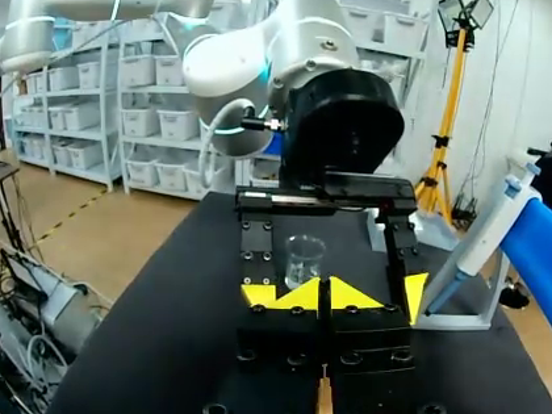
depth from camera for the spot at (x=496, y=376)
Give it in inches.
10.1 in
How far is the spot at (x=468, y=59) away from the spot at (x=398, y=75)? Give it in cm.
100.5 cm
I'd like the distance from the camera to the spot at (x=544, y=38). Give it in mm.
1344 mm
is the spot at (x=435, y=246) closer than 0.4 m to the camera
no
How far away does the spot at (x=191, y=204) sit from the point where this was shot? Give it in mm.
2287 mm
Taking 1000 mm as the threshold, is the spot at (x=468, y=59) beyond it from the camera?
yes
